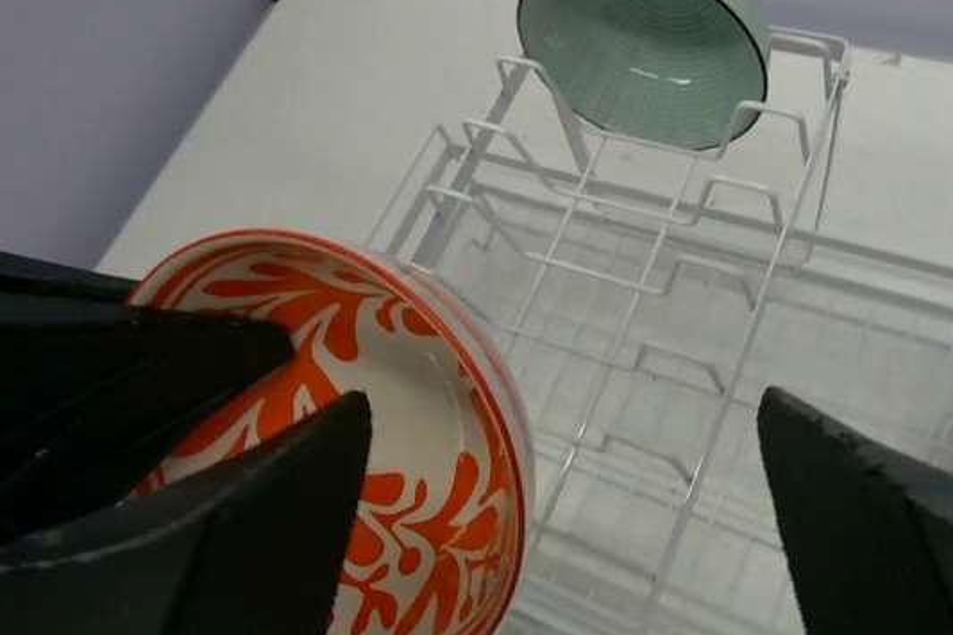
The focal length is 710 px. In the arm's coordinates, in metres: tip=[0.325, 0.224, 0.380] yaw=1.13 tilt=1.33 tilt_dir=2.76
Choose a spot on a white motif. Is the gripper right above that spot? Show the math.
White motif: pixel (417, 476)
Spot straight below the gripper: (697, 560)
Offset right in the picture ≈ -0.055 m
Offset up in the picture ≈ -0.006 m, after correcting for the viewing angle (in raw pixels, the point is above the landing spot)
Picture right, in the arm's axes = (cos(yaw), sin(yaw)) = (cos(1.13), sin(1.13)) = (0.427, 0.904)
Picture up, in the arm's axes = (-sin(yaw), cos(yaw)) = (-0.904, 0.427)
Move = offset right × picture right + offset up × picture up = -0.055 × (0.427, 0.904) + (-0.006) × (-0.904, 0.427) = (-0.018, -0.052) m
Goal = tip + move = (0.325, 0.224) + (-0.018, -0.052) = (0.307, 0.172) m
Distance to move = √((-0.018)² + (-0.052)²) = 0.055 m
Lined up (within 0.02 m)? 0.055 ≥ 0.02, so no
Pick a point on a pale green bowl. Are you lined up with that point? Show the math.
Pale green bowl: pixel (646, 31)
Spot straight below the gripper: (697, 560)
Offset right in the picture ≈ 0.013 m, after correcting for the viewing angle (in raw pixels, the point is left of the landing spot)
Offset up in the picture ≈ 0.203 m
Picture right, in the arm's axes = (cos(yaw), sin(yaw)) = (cos(1.13), sin(1.13)) = (0.427, 0.904)
Picture up, in the arm's axes = (-sin(yaw), cos(yaw)) = (-0.904, 0.427)
Move = offset right × picture right + offset up × picture up = 0.013 × (0.427, 0.904) + 0.203 × (-0.904, 0.427) = (-0.178, 0.098) m
Goal = tip + move = (0.325, 0.224) + (-0.178, 0.098) = (0.147, 0.322) m
Distance to move = √((-0.178)² + 0.098²) = 0.203 m
Lined up (within 0.02 m)? 0.203 ≥ 0.02, so no
